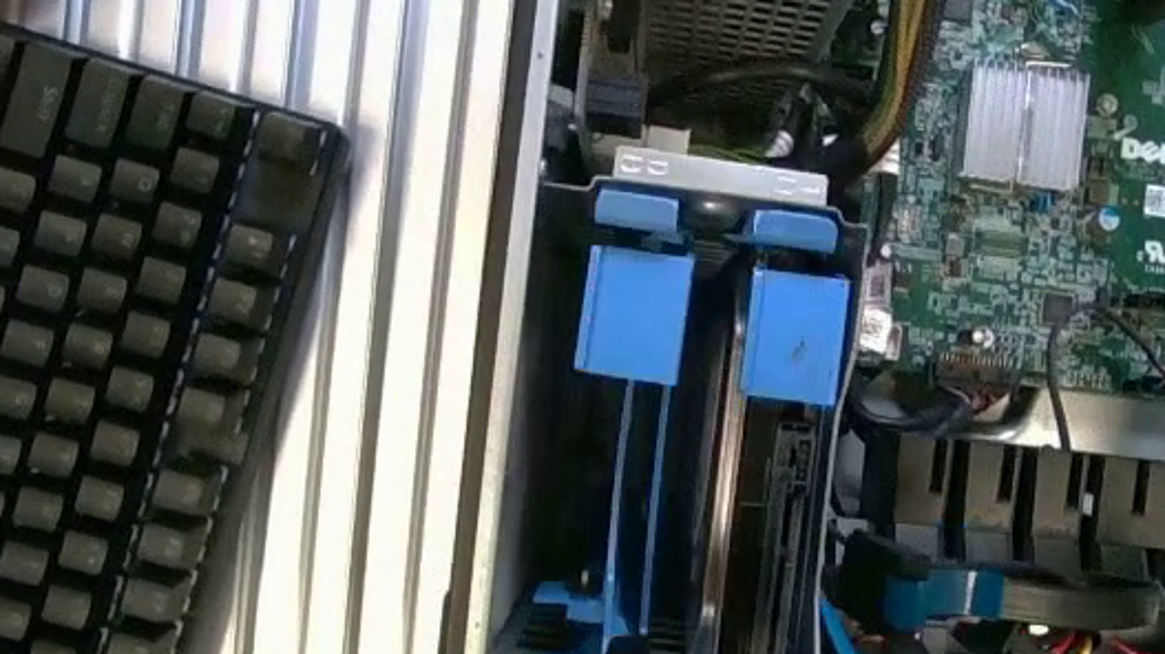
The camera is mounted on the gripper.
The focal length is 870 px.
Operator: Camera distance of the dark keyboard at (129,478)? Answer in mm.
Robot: Approximately 299 mm.
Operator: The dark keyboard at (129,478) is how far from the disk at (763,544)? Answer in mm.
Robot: They're about 239 mm apart.
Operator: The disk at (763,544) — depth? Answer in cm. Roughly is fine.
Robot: 19 cm.
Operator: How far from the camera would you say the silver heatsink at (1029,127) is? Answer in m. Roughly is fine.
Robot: 0.32 m or so.
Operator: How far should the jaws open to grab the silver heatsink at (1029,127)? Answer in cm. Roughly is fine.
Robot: That'd be about 4 cm.
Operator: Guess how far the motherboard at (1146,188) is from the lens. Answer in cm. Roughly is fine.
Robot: The depth is 33 cm.
